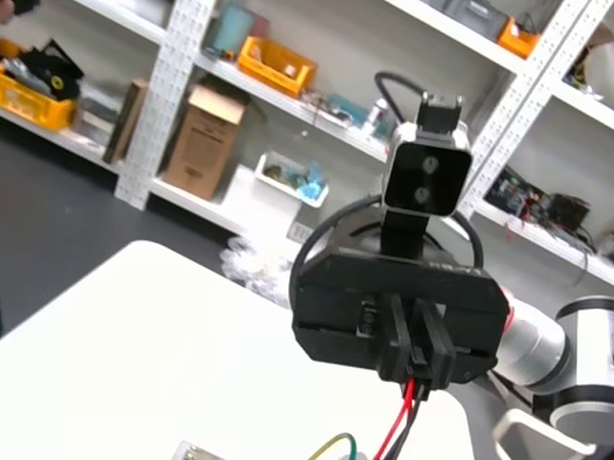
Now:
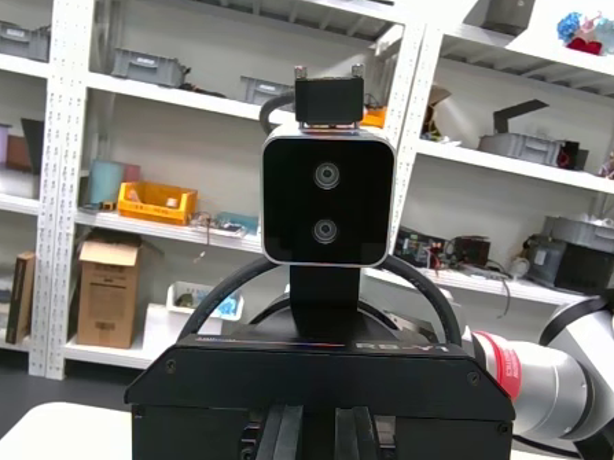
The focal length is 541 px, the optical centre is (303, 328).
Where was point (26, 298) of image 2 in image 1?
[130, 124]
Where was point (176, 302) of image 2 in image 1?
[265, 171]
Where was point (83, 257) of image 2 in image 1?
[192, 101]
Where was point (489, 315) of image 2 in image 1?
[557, 281]
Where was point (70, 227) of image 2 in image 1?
[188, 67]
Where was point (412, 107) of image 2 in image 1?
[568, 44]
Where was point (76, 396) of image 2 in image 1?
[156, 233]
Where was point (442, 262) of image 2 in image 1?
[533, 215]
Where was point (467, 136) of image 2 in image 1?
[613, 91]
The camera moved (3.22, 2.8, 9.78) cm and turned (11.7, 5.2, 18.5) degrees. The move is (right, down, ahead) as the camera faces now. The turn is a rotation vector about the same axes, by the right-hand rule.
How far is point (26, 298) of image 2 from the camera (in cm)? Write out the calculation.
In image 1: (130, 124)
Lens distortion: small
With the camera's turn undone = (130, 124) rotated by (-11.7, -5.2, -18.5) degrees = (45, 307)
Disparity in x = 45 − 26 = 19 px
Pixels from centre = 45 − 303 = -258 px
Depth = (focal length × move right − pixels from centre × move ahead) / disparity = (541 × 3.22 − (-258) × 9.78) / 19 = (1742.02 − (-2523.24)) / 19 = 4265.26 / 19 = 224.5 cm
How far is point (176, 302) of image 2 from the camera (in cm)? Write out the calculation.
In image 1: (265, 171)
Lens distortion: small
With the camera's turn undone = (265, 171) rotated by (-11.7, -5.2, -18.5) degrees = (188, 310)
Disparity in x = 188 − 176 = 12 px
Pixels from centre = 188 − 303 = -115 px
Depth = (focal length × move right − pixels from centre × move ahead) / disparity = (541 × 3.22 − (-115) × 9.78) / 12 = (1742.02 − (-1124.7)) / 12 = 2866.72 / 12 = 238.9 cm
